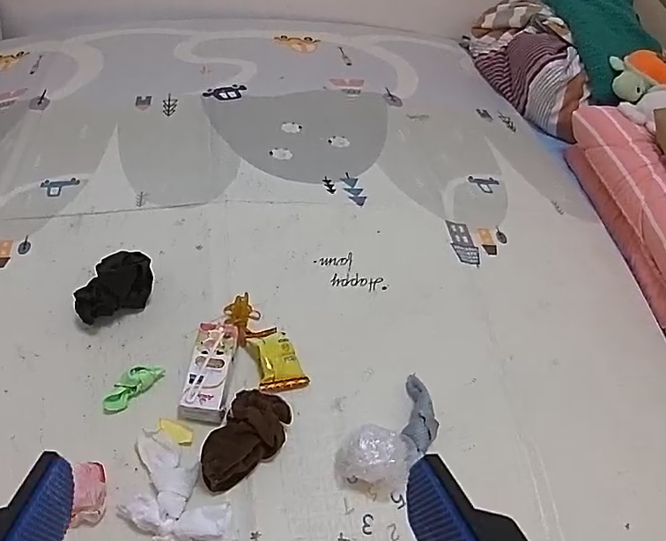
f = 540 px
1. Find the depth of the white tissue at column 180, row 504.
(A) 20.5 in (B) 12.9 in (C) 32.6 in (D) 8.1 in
(A) 20.5 in
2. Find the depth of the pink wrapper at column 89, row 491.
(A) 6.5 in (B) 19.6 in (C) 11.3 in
(B) 19.6 in
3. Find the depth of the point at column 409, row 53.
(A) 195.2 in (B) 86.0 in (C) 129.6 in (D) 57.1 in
(D) 57.1 in
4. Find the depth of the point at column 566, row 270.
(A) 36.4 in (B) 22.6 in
(A) 36.4 in
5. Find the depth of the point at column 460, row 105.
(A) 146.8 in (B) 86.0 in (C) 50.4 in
(C) 50.4 in
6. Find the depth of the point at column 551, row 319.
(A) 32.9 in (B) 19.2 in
(A) 32.9 in
